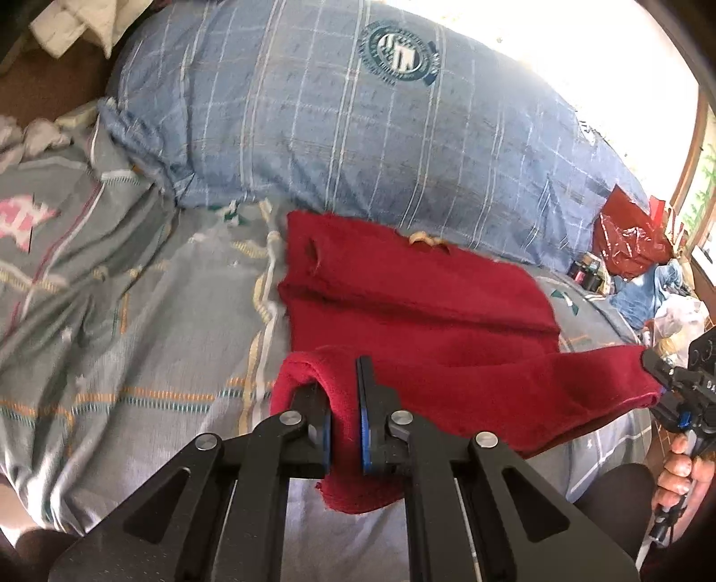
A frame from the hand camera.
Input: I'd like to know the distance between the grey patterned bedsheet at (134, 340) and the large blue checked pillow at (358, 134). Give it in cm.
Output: Approx. 38.7 centimeters.
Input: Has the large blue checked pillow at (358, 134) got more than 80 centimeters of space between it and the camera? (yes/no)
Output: No.
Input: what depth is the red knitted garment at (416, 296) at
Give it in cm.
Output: Approx. 28.6 centimeters.
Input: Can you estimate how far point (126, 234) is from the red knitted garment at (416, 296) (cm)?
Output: Approx. 34.7 centimeters.
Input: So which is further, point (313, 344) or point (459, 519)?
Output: Point (313, 344).
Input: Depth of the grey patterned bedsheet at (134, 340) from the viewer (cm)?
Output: Approx. 18.3 centimeters.
